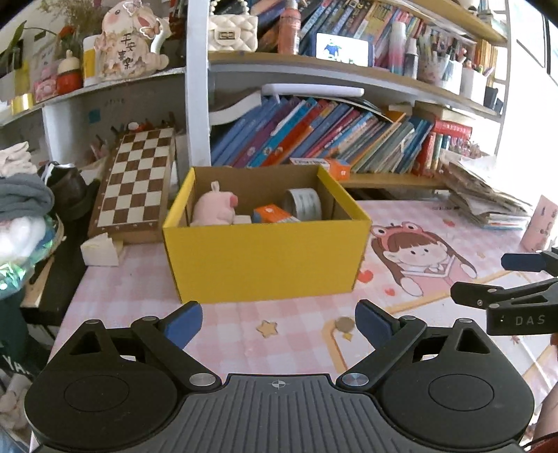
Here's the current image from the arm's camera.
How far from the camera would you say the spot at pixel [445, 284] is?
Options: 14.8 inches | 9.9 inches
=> 14.8 inches
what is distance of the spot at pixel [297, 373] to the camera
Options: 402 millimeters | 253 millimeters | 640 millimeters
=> 253 millimeters
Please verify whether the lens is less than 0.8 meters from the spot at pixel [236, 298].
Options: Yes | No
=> Yes
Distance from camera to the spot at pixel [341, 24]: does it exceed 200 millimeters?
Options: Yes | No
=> Yes
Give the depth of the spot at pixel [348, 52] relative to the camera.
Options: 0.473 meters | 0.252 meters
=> 0.473 meters
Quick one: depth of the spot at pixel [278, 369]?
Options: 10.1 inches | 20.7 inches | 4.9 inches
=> 10.1 inches
